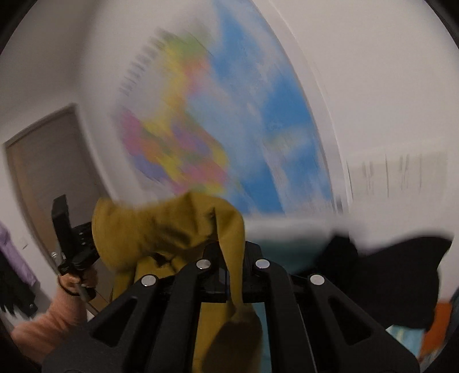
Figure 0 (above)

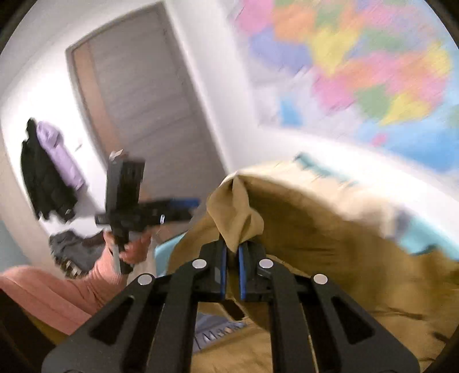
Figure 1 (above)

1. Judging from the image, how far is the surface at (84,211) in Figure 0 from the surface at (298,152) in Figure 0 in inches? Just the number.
67.0
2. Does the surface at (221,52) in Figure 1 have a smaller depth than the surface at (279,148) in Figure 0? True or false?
False.
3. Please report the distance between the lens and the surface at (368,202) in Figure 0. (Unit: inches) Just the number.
13.6
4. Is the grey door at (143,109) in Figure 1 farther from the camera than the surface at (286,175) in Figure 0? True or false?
True.
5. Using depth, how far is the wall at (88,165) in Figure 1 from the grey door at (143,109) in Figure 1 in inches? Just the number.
27.8
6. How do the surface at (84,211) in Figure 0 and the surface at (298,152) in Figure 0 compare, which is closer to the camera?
surface at (298,152) in Figure 0
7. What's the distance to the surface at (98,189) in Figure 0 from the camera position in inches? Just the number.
52.1
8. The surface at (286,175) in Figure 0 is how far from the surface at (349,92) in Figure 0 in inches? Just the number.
10.6
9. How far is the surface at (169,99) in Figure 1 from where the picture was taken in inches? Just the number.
46.4
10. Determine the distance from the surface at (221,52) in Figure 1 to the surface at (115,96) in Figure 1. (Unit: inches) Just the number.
35.8
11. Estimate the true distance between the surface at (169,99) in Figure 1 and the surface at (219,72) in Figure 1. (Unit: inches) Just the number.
21.3
